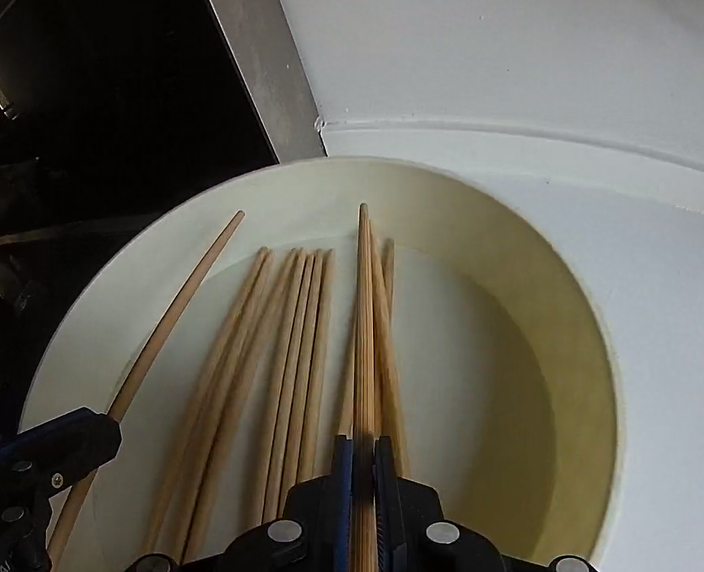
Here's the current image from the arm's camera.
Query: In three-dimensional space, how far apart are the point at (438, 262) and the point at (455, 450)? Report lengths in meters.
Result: ~0.108 meters
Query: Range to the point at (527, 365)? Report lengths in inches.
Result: Estimated at 7.2 inches.
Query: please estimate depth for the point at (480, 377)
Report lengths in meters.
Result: 0.186 meters, roughly.
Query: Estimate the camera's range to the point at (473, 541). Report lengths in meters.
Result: Estimated at 0.067 meters.
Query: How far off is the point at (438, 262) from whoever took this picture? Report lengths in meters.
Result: Approximately 0.234 meters.
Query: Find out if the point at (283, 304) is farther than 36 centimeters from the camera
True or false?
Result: false
